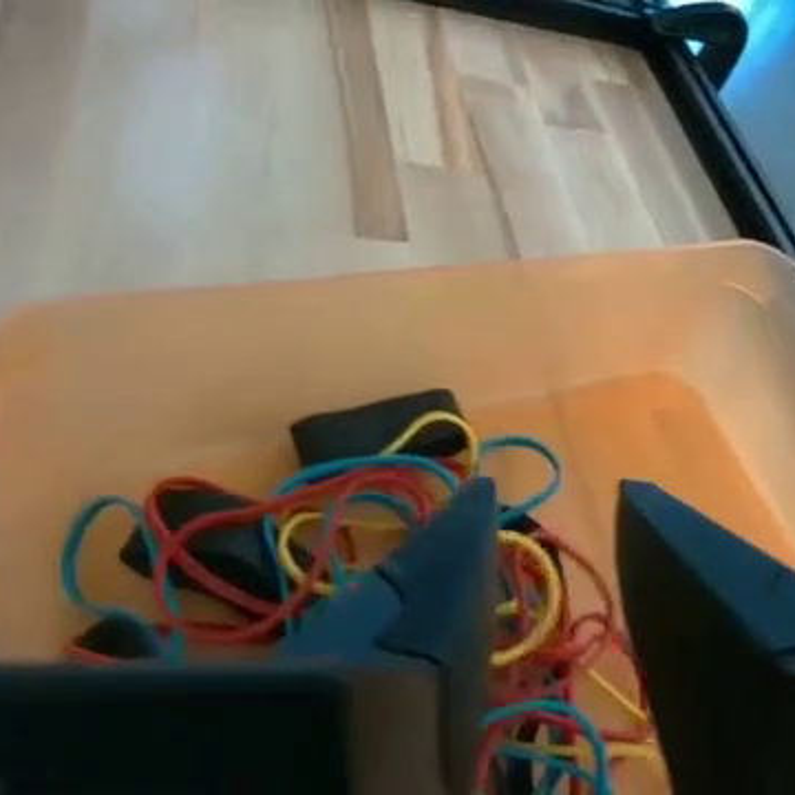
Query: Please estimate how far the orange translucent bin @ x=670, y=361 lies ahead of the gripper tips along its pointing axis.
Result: approx. 187 millimetres
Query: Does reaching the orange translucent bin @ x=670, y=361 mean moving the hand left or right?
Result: right
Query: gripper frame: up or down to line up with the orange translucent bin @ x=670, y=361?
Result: down
